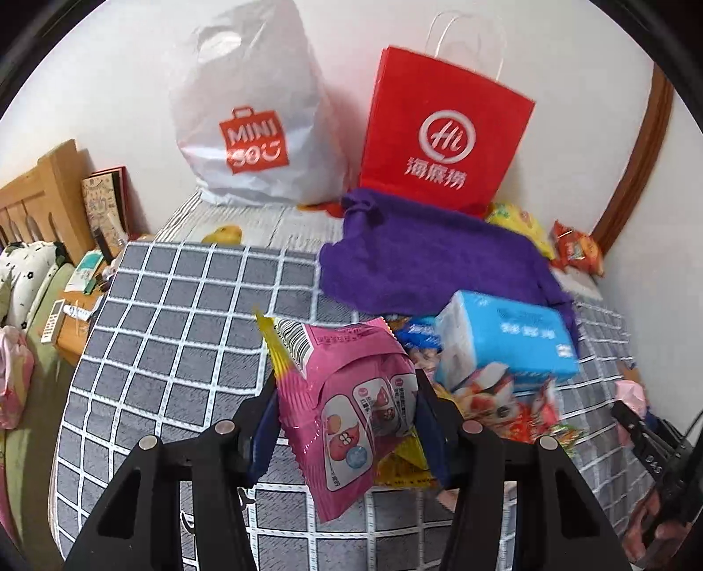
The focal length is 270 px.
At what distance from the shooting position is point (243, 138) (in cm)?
31.3

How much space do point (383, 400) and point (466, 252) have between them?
0.360 metres

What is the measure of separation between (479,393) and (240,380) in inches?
7.54

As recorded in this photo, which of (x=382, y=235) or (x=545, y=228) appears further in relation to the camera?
(x=545, y=228)

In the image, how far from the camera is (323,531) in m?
0.132

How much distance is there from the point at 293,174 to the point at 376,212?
0.444ft

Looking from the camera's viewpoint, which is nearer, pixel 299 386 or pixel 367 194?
pixel 299 386

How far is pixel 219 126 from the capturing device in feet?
0.958

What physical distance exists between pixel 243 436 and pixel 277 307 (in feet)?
0.661

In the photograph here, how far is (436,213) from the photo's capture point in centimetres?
41.8

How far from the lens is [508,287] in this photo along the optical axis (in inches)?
14.05

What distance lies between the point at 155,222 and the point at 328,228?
53.2 centimetres

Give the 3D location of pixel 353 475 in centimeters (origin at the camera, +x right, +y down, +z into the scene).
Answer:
(0.1, 6.3, 7.5)

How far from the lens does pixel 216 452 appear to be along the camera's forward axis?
5.9 centimetres

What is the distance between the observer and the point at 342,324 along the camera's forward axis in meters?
0.267

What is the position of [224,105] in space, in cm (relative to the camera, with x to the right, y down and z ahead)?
(-15.9, -23.4, 26.5)

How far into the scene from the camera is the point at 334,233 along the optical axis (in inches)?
14.75

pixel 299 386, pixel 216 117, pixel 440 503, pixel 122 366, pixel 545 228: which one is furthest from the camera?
pixel 545 228

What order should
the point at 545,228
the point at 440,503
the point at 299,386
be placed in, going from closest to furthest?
the point at 299,386, the point at 440,503, the point at 545,228

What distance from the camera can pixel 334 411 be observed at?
3.37 inches

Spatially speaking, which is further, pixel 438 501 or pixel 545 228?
pixel 545 228

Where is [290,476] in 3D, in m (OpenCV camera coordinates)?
(-0.045, 0.137, 0.158)

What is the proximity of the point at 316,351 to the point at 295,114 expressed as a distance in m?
0.307
